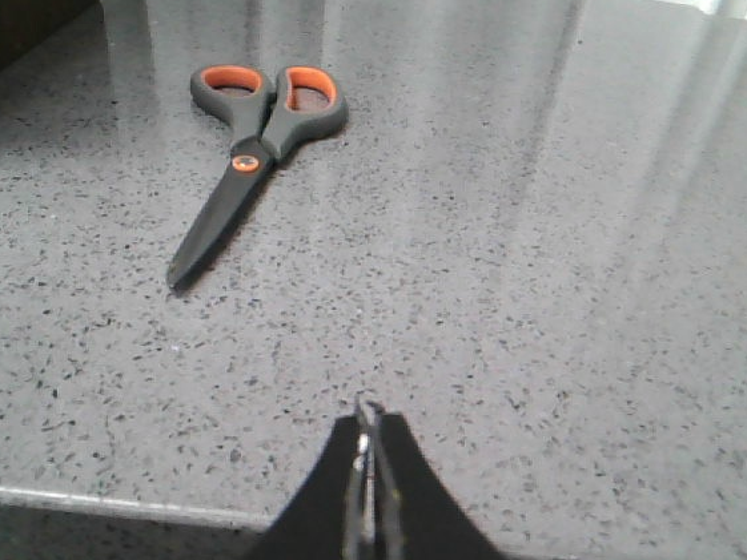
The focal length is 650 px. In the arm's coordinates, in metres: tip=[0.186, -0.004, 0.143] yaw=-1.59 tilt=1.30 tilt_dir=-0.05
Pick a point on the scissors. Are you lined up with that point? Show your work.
Scissors: pixel (310, 108)
Where the gripper would land if lowered straight down: (372, 540)
Offset right in the picture ≈ -0.023 m
Offset up in the picture ≈ 0.208 m
Picture right, in the arm's axes = (cos(yaw), sin(yaw)) = (cos(-1.59), sin(-1.59)) = (-0.019, -1.000)
Picture up, in the arm's axes = (-sin(yaw), cos(yaw)) = (1.000, -0.019)
Move = offset right × picture right + offset up × picture up = -0.023 × (-0.019, -1.000) + 0.208 × (1.000, -0.019) = (0.208, 0.019) m
New position = tip + move = (0.186, -0.004) + (0.208, 0.019) = (0.394, 0.015) m
Length of the move = √(0.208² + 0.019²) = 0.209 m
Lined up (within 0.02 m)? 0.209 ≥ 0.02, so no
